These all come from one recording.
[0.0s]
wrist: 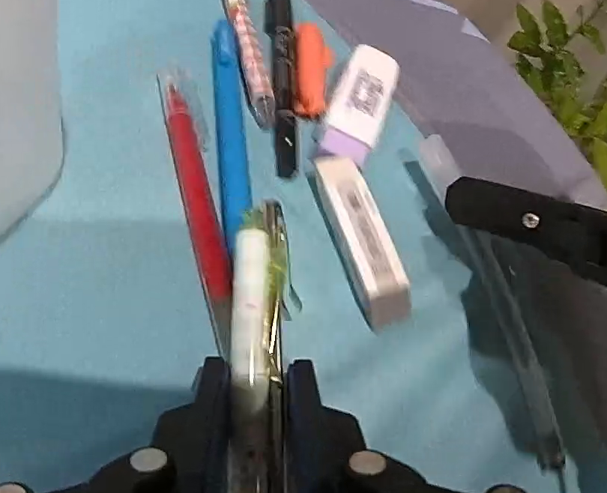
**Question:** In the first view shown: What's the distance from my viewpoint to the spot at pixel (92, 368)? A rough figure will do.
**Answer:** 115 mm

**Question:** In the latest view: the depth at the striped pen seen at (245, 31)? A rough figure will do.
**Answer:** 201 mm

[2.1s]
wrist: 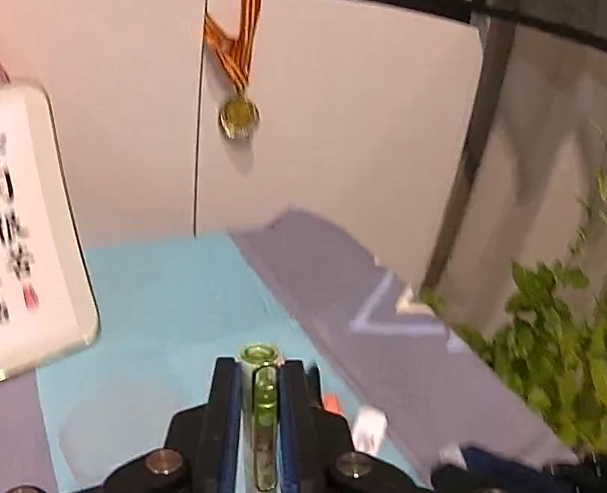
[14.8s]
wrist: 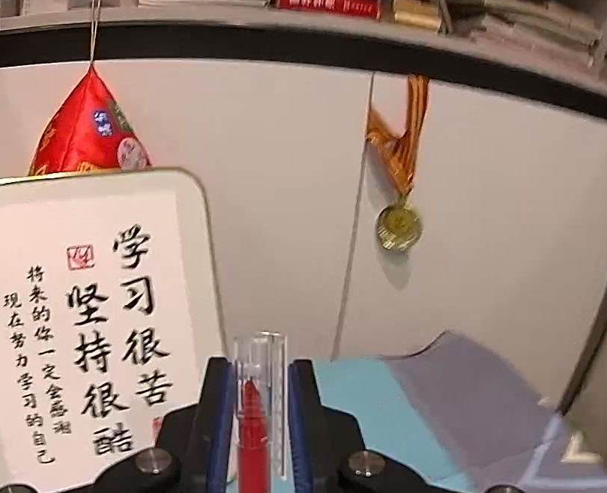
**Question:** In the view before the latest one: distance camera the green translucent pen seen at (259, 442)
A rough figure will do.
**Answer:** 109 mm

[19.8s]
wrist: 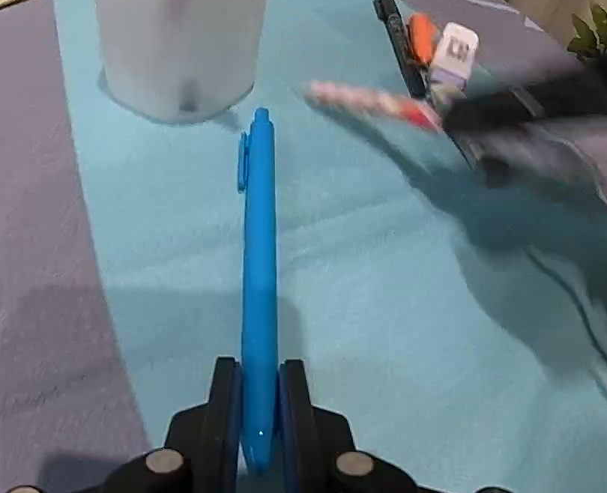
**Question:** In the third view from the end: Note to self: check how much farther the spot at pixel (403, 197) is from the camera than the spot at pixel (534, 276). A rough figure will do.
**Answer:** 328 mm

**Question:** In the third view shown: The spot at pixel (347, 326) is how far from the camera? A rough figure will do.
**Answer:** 679 mm

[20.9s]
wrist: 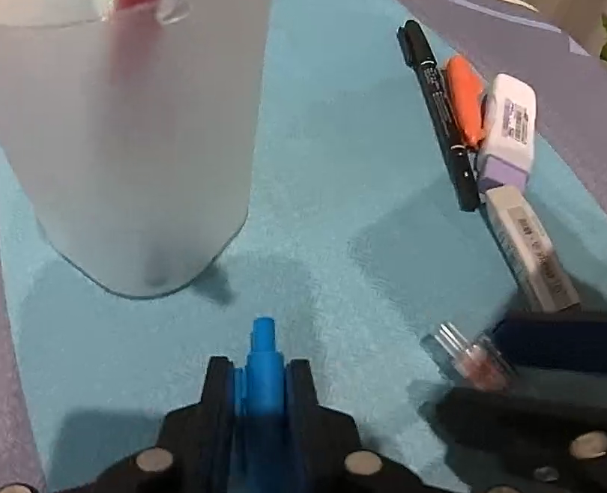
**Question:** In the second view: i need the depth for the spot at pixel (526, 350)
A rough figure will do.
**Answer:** 566 mm

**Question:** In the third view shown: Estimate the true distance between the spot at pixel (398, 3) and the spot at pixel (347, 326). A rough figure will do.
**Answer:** 492 mm

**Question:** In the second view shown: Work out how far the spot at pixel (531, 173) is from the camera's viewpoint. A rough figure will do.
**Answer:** 845 mm

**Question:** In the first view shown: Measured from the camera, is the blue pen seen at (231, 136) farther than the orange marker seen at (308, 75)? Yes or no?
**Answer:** no

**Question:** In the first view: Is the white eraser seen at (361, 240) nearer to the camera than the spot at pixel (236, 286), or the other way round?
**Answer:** the spot at pixel (236, 286)

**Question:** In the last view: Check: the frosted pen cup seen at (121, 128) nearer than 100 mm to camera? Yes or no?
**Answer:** yes

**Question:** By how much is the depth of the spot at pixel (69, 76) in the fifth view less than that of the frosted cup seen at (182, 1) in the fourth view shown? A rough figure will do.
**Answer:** 77 mm

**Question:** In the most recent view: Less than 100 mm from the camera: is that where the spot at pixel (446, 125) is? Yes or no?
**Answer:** no

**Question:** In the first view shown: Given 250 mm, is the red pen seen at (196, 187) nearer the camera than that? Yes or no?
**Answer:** yes

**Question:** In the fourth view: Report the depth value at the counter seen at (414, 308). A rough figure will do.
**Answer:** 153 mm

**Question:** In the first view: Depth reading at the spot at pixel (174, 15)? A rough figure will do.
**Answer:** 203 mm

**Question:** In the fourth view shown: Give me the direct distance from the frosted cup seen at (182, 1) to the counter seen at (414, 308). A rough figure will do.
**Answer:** 135 mm

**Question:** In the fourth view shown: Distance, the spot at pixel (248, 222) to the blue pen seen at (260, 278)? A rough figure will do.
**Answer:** 23 mm

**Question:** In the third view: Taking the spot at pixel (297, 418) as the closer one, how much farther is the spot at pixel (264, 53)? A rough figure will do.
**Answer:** 439 mm

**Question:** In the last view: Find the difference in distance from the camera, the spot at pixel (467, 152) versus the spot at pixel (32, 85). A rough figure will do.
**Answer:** 126 mm

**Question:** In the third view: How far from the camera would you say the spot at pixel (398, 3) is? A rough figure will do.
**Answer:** 607 mm

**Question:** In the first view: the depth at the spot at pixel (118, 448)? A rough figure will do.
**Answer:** 107 mm

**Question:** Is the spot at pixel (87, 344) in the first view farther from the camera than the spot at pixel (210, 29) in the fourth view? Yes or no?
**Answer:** no

